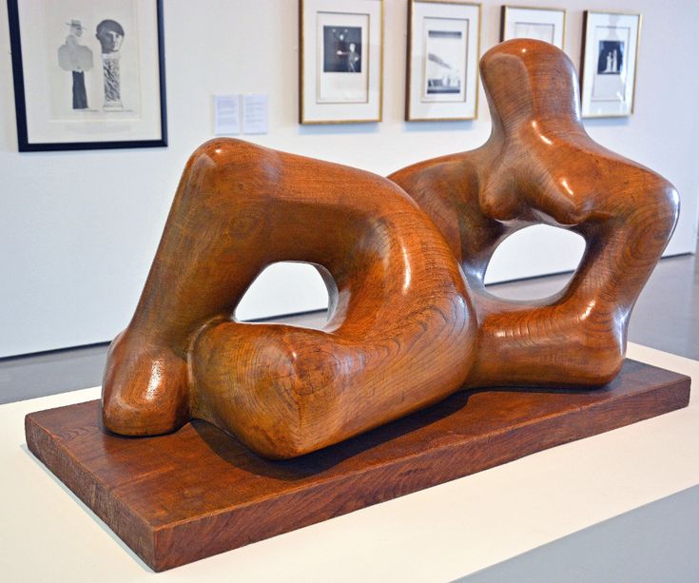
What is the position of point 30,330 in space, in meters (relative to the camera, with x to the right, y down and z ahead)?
(-1.20, 0.15, 3.27)

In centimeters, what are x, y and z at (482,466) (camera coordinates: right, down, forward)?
(18, 24, 120)

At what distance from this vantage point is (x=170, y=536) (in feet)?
3.02

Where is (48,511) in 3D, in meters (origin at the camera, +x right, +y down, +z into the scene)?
(-0.37, 0.27, 1.06)

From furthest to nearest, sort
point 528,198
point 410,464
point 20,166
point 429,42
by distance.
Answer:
point 429,42 → point 20,166 → point 528,198 → point 410,464

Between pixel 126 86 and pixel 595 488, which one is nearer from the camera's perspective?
pixel 595 488

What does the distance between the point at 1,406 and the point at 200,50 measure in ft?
7.47

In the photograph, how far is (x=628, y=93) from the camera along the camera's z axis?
5.06 m

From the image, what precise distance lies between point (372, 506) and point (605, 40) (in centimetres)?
434

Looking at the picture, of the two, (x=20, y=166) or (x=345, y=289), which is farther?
(x=20, y=166)

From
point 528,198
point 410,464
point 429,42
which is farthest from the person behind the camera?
point 429,42

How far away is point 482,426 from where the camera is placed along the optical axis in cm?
121

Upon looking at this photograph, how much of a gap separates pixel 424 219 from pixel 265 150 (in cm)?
25

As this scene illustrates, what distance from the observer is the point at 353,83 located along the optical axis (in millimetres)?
3869

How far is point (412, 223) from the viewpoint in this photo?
3.98 feet

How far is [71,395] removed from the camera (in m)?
1.48

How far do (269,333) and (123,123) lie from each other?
8.21 feet

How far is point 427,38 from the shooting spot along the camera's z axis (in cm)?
408

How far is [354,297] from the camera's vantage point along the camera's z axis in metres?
1.20

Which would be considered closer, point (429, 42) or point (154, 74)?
point (154, 74)

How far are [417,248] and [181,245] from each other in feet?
1.05

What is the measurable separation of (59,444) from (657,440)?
2.85ft

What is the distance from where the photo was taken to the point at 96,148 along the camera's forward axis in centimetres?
329
